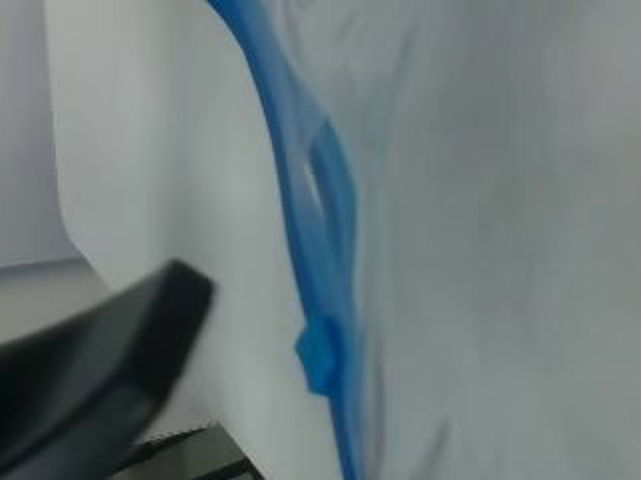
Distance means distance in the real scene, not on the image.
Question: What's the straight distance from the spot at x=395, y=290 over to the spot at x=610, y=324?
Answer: Roughly 0.080 m.

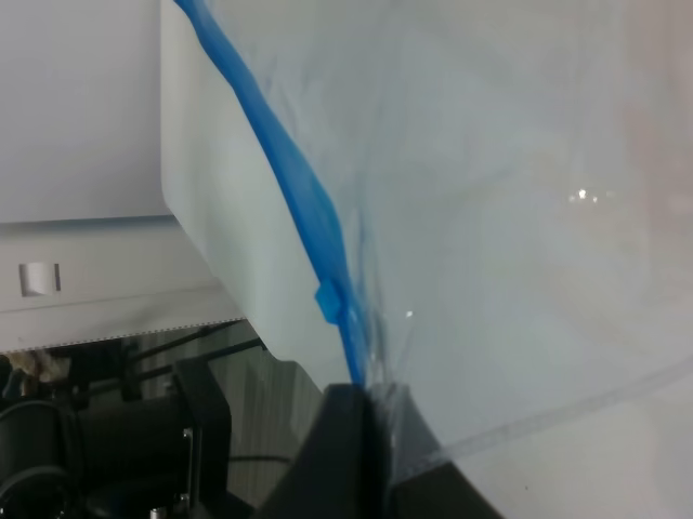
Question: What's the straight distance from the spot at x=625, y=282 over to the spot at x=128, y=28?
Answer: Roughly 0.739 m.

